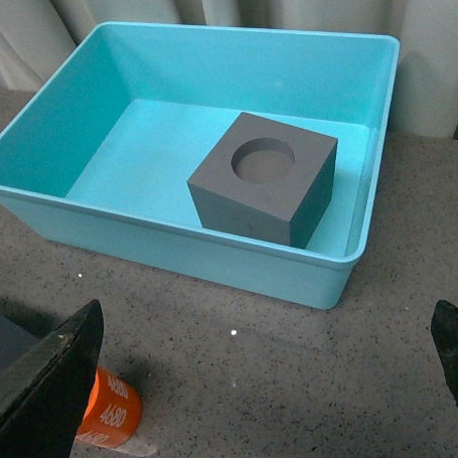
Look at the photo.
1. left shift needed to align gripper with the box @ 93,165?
yes
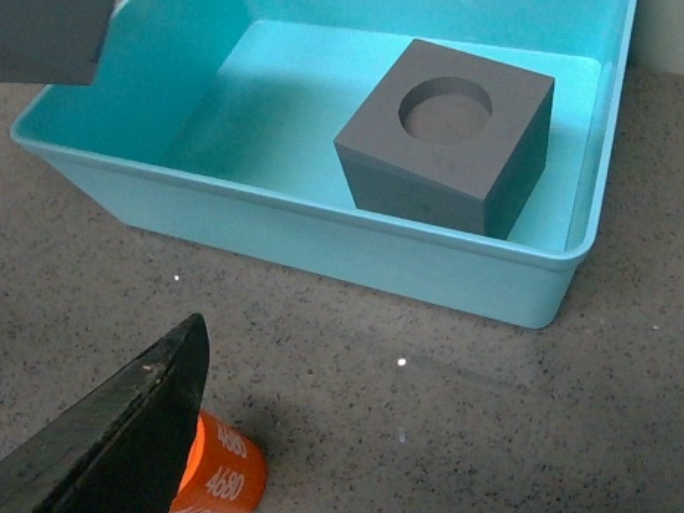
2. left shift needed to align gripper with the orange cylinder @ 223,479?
yes
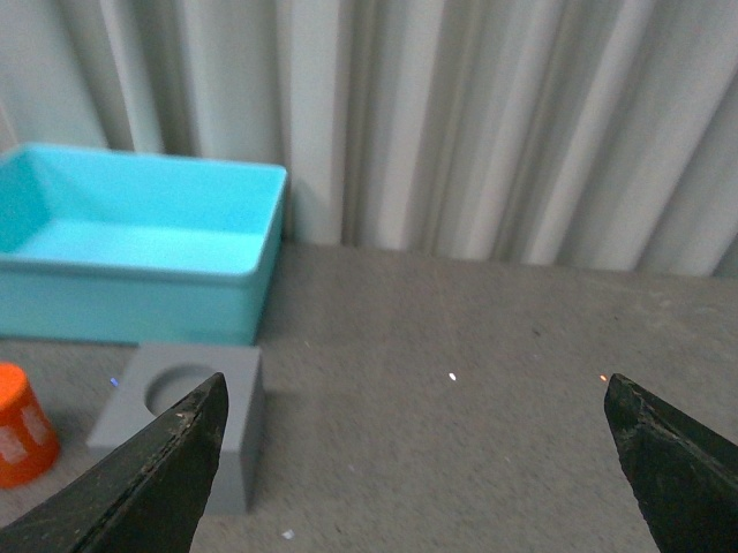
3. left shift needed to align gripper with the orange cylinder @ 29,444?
yes
